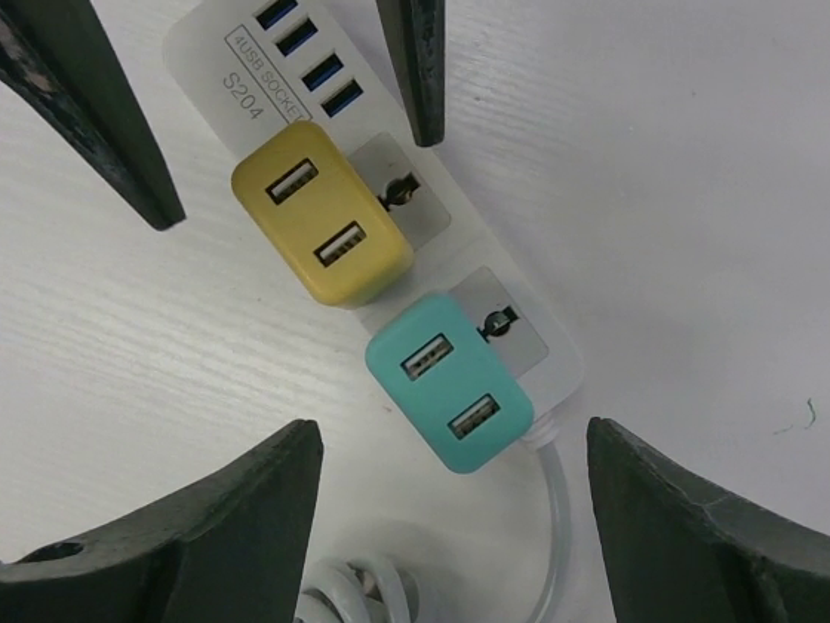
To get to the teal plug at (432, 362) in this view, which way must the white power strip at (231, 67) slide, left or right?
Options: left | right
right

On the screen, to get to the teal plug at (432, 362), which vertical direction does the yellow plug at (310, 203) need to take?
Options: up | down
down

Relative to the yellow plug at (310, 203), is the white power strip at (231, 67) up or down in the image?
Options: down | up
up

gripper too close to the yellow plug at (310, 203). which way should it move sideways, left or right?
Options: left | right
right

